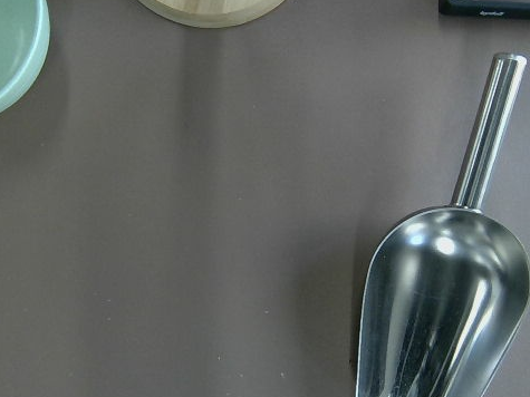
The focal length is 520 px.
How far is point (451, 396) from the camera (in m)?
0.322
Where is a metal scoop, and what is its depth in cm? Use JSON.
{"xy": [443, 322], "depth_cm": 32.2}
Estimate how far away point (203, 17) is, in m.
0.350
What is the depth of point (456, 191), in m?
0.312
